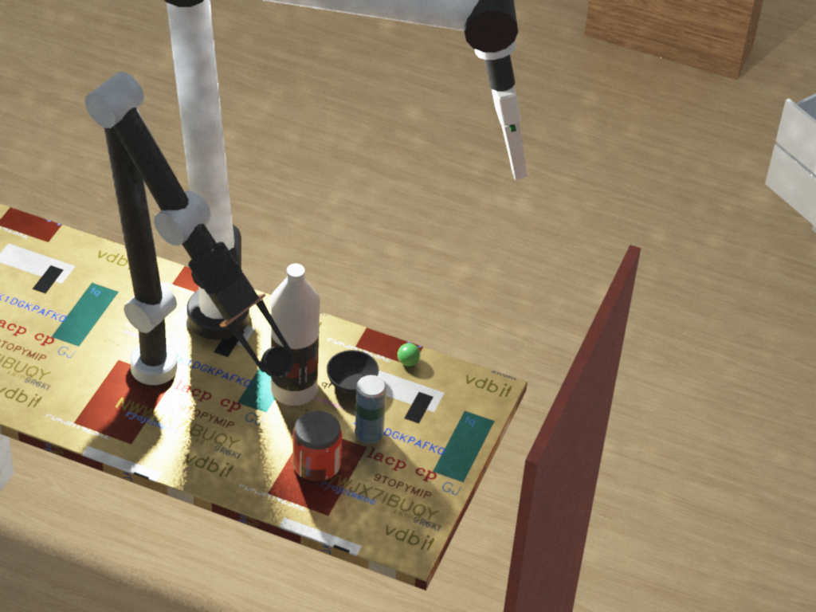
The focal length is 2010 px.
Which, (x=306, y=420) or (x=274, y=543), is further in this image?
(x=274, y=543)

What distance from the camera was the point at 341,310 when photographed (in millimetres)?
5120

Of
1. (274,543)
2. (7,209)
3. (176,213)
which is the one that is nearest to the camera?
(176,213)

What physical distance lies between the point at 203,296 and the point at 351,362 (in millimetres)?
302

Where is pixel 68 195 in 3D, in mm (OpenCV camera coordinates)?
(-907, -294, 5360)

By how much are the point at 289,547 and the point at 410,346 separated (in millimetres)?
1006

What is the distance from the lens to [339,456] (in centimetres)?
356.5

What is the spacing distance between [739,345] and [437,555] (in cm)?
183.9

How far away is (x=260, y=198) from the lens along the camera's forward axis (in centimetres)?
538.9

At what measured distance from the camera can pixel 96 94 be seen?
3266 mm

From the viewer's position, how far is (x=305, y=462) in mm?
3540

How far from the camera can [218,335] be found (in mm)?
3786

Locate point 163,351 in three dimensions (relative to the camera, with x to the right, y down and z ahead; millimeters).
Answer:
(-448, 84, 3687)

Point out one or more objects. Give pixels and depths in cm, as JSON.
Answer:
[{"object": "cap", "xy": [277, 361], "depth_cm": 348.0}, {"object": "jar", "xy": [316, 445], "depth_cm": 350.5}]

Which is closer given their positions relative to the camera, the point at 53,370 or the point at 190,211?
the point at 190,211

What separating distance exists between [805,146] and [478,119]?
108.8 cm

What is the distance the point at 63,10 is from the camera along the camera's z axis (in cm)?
589.8

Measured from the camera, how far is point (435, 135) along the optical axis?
5.600m
